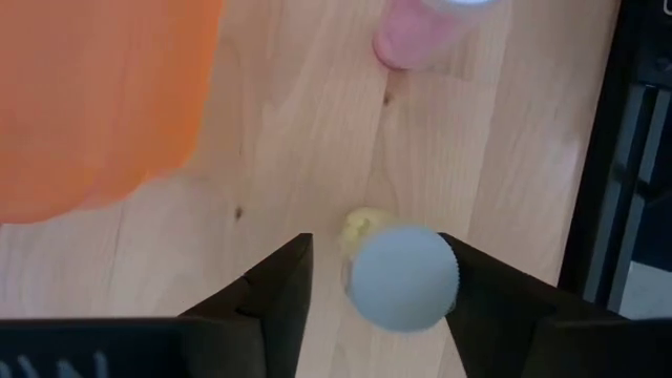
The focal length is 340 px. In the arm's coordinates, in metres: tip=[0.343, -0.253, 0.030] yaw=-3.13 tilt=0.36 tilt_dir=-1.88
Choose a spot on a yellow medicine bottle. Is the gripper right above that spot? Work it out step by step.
Yellow medicine bottle: pixel (404, 277)
Spot straight below the gripper: (370, 252)
Offset right in the image ≈ 0.003 m
Offset up in the image ≈ -0.001 m
Image right, in the arm's axes = (cos(yaw), sin(yaw)) = (cos(-3.13), sin(-3.13)) = (-1.000, -0.012)
Image up, in the arm's axes = (-sin(yaw), cos(yaw)) = (0.012, -1.000)
Move = offset right × image right + offset up × image up = 0.003 × (-1.000, -0.012) + (-0.001) × (0.012, -1.000) = (-0.003, 0.001) m
New position = tip + move = (0.343, -0.253) + (-0.003, 0.001) = (0.340, -0.252) m
Distance to move = √((-0.003)² + 0.001²) = 0.003 m
Lined up (within 0.02 m)? 0.003 < 0.02, so yes
